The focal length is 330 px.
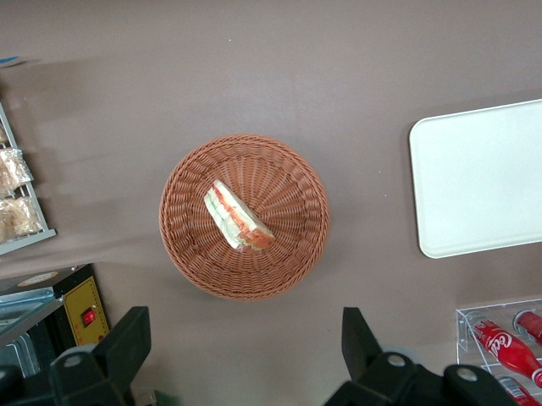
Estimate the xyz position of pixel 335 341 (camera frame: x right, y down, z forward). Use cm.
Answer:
(12.7, 27.2, 66.4)

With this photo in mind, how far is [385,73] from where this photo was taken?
581 millimetres

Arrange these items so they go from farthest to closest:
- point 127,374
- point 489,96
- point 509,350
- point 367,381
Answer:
1. point 489,96
2. point 509,350
3. point 127,374
4. point 367,381

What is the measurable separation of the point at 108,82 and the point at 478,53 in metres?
0.66

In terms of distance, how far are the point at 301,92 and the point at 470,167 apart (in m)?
0.34

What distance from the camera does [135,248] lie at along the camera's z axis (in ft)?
2.06

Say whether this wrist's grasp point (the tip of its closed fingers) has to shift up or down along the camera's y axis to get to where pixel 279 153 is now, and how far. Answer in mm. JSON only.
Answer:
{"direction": "up", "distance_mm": 145}

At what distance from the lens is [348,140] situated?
59.9 centimetres

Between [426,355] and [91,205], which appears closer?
[91,205]

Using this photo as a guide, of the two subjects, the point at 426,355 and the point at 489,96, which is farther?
the point at 426,355

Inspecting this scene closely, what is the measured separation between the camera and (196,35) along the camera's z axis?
56.9 cm

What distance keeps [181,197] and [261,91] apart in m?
0.24

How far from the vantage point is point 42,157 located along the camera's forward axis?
601mm

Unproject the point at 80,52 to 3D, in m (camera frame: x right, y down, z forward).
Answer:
(-0.339, -0.273, 0.572)

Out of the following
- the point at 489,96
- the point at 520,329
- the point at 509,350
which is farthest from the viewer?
the point at 520,329

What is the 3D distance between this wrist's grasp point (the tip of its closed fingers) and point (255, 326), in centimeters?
52.9

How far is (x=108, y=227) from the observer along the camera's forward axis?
62.3 centimetres

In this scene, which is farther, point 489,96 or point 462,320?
point 462,320

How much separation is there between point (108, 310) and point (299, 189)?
44.7cm

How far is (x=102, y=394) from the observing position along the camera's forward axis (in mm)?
83

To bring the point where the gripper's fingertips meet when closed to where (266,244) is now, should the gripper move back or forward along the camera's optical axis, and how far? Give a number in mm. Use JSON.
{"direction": "forward", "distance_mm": 389}

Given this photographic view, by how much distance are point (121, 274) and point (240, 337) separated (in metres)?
0.27

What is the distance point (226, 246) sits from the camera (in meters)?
0.62

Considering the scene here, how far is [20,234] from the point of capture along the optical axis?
1.941 feet

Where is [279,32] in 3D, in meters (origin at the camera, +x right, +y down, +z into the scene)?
(0.011, -0.305, 0.569)

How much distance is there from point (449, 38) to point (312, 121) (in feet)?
0.91

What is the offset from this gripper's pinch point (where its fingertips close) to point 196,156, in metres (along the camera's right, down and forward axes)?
(-0.116, -0.139, 0.388)
